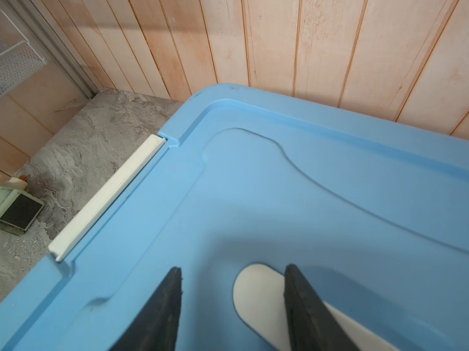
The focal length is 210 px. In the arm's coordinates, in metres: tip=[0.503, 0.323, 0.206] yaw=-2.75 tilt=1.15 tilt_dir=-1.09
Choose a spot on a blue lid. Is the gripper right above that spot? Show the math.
Blue lid: at (407, 216)
Spot straight below the gripper: (234, 282)
Error right in the image: about 0.088 m
Error up in the image: about 0.024 m
Image right, in the arm's axes = (cos(yaw), sin(yaw)) = (cos(-2.75), sin(-2.75)) = (-0.924, -0.382)
Image up, in the arm's axes = (-sin(yaw), cos(yaw)) = (0.382, -0.924)
Move = error right * image right + error up * image up = 0.088 * (-0.924, -0.382) + 0.024 * (0.382, -0.924) = (-0.072, -0.056) m
Target = tip + move = (0.503, 0.323) + (-0.072, -0.056) = (0.431, 0.267) m
Length of the move = sqrt((-0.072)^2 + (-0.056)^2) = 0.091 m
Lined up (within 0.02 m)? 0.091 >= 0.02, so no
